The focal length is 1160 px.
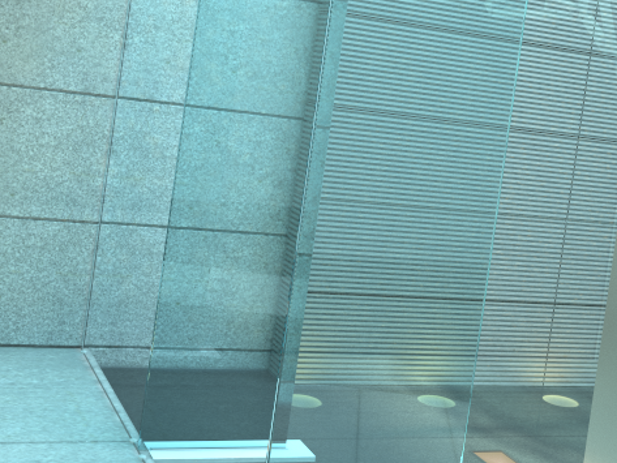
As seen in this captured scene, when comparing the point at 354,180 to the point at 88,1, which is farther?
the point at 88,1

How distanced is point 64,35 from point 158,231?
3.19 feet

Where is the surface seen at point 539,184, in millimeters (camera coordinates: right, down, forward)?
(258, -51, 1279)

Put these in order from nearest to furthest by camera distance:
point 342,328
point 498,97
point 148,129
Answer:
1. point 498,97
2. point 342,328
3. point 148,129

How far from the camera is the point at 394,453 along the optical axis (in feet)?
5.21

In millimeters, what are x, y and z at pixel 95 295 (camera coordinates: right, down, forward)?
(-648, 190, 3716)

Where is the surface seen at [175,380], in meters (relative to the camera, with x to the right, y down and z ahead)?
(-0.29, 0.33, 2.71)

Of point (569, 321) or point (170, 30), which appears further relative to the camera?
point (170, 30)

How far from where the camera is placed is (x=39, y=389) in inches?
134

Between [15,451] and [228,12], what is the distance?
1.17m

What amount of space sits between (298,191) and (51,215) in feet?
6.20

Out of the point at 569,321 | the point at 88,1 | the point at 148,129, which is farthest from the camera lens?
the point at 88,1

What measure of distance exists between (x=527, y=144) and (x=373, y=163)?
449 mm

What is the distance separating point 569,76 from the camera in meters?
1.23

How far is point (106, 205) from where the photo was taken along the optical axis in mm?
3703

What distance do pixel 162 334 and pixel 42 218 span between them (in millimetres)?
1055

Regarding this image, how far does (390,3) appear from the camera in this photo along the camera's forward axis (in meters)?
1.72

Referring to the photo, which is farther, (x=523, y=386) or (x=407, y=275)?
(x=407, y=275)

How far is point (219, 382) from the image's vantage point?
7.82 ft

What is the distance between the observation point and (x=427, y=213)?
1.55 m

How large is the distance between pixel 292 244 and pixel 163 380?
889mm

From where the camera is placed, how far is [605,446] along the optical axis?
3.65ft

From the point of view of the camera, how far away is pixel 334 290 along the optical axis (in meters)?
1.84
